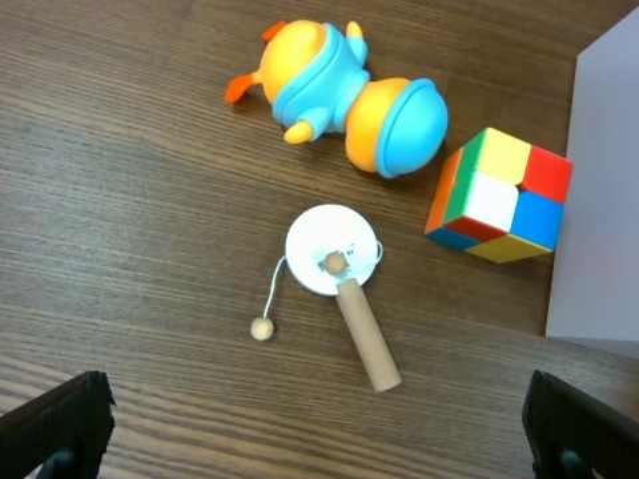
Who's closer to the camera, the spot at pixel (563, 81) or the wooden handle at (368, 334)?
wooden handle at (368, 334)
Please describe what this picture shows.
Between two black gripper fingers, a wooden surface holds a blue and orange toy figure, a multicoloured puzzle cube and a small white rattle drum with a wooden handle, with a pale, flat-sided object at the right edge.
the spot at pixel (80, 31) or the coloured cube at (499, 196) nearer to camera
coloured cube at (499, 196)
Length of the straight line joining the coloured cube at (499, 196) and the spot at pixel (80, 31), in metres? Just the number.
0.250
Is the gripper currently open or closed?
The gripper is open.
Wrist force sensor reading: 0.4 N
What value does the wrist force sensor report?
0.4 N
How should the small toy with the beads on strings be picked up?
Gently, by its handle.
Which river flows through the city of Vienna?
The Danube.
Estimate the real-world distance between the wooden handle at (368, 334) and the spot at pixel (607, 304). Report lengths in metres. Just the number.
0.123
